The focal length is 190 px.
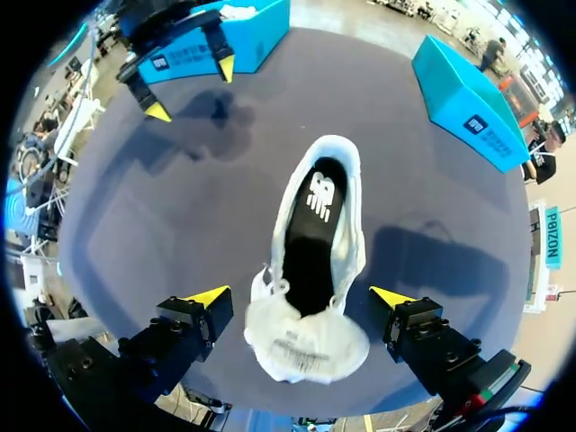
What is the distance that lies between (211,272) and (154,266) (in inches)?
4.34

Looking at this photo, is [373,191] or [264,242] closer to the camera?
[264,242]

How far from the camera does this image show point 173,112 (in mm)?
284

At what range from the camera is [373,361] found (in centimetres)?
22.7

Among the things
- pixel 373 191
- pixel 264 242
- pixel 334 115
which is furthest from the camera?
pixel 334 115

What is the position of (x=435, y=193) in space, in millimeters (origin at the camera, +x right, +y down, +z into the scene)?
(247, -51, 282)

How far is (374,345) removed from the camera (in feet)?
0.763

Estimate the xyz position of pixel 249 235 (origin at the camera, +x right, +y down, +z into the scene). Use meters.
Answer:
(-0.069, 0.019, 0.252)

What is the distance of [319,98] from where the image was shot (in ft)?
0.989

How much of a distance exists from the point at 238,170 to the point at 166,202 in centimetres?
13.4

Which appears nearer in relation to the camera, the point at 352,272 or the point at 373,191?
the point at 352,272

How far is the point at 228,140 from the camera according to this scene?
0.275 meters

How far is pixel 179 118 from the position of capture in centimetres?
28.1

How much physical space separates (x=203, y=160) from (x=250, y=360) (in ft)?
1.048

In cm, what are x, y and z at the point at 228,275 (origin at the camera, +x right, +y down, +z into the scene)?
(-10.0, 7.5, 24.0)

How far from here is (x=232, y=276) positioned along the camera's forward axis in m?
0.240

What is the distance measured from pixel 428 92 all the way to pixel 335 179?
1.301 ft

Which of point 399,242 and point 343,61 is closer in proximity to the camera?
point 399,242

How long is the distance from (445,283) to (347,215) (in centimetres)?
25.3

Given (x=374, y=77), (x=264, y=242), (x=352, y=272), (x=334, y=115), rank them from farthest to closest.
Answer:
(x=374, y=77) → (x=334, y=115) → (x=264, y=242) → (x=352, y=272)

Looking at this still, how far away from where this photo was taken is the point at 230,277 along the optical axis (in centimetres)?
24.0

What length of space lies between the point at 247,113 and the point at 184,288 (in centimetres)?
30.5

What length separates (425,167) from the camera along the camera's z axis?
0.952 feet
